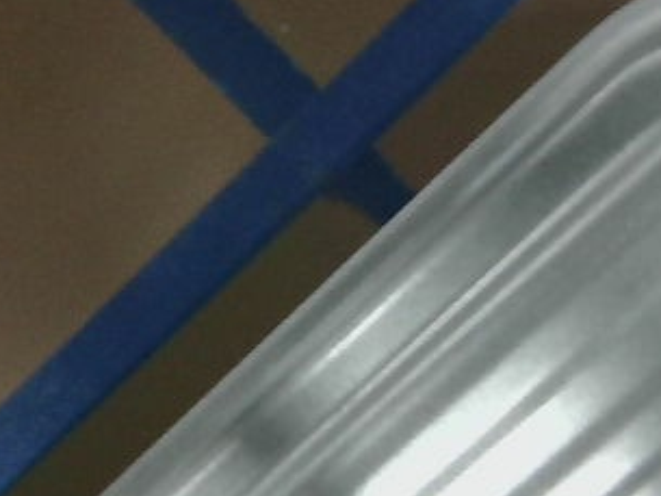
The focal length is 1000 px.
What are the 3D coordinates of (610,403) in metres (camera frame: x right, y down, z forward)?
(0.040, 0.023, 0.141)

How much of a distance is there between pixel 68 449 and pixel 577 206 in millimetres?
83

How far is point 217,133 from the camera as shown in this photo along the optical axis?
14.1cm

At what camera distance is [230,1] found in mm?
136

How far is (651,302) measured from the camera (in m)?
0.14

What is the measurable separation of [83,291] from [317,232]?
3.5 cm

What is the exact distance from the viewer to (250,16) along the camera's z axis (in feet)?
0.45

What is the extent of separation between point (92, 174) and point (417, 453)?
0.200 ft

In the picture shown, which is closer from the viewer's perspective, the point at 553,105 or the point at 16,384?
the point at 553,105

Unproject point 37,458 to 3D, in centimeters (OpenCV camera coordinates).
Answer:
(-4.3, 3.1, 15.6)

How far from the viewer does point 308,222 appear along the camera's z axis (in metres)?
0.14

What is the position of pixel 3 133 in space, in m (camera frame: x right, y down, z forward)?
(-0.045, -0.016, 0.145)

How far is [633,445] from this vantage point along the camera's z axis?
14.3cm

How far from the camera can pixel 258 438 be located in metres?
0.15

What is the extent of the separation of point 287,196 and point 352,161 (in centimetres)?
1.0

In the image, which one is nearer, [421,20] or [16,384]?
[421,20]

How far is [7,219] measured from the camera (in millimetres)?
148

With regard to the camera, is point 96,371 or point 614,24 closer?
point 614,24

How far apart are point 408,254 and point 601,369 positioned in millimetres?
33

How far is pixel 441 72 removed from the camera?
0.442 ft

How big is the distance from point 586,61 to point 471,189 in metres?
0.02
